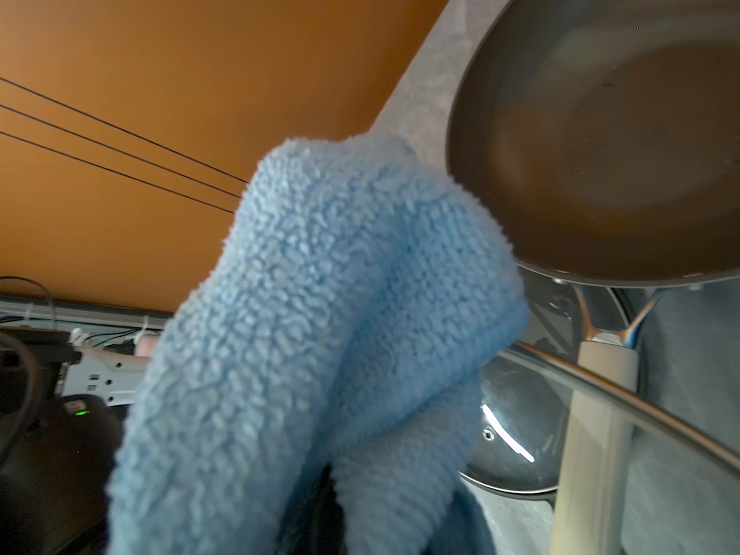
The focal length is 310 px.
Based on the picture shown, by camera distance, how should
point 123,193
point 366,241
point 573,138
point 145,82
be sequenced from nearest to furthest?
point 366,241
point 573,138
point 145,82
point 123,193

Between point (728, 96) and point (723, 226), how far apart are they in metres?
0.104

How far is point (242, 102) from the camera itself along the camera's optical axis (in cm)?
52.8

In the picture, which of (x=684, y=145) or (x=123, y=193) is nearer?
(x=684, y=145)

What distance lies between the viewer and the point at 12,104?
41.7 centimetres

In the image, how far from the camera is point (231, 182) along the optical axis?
611 mm

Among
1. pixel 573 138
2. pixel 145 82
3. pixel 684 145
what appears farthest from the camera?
pixel 145 82

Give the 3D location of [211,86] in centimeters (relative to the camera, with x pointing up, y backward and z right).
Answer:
(29.1, -49.5, -26.0)

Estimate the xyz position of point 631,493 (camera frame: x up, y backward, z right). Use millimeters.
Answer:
(-159, -253, 206)

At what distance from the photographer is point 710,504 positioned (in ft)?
0.741

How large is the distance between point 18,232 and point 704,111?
0.916 metres

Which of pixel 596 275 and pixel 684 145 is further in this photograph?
pixel 684 145

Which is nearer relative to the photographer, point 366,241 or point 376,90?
point 366,241

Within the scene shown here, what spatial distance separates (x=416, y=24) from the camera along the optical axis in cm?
55.5

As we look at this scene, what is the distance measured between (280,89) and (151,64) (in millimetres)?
189

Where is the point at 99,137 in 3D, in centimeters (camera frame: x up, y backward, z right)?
(20.8, -48.0, -43.2)

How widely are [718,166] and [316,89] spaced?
0.541 meters

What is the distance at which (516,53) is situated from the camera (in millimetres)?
325

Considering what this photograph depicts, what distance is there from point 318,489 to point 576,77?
1.347 feet

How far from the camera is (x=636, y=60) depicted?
0.286 metres

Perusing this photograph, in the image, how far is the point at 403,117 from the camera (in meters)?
0.536

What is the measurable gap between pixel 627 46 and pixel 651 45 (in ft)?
0.060

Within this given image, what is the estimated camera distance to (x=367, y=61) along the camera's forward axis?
0.563 meters
